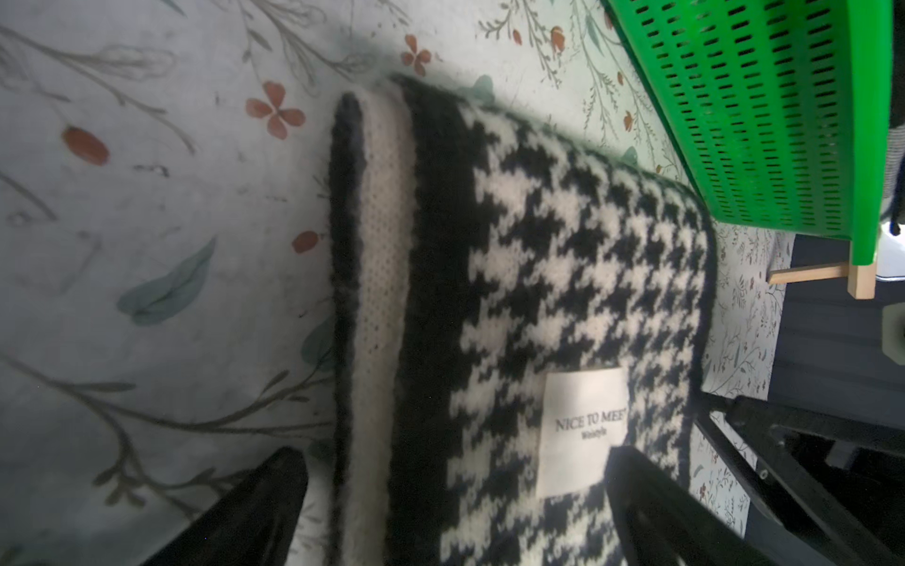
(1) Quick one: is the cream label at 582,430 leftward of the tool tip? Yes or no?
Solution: No
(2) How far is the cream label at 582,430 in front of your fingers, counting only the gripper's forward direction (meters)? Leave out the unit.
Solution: 0.020
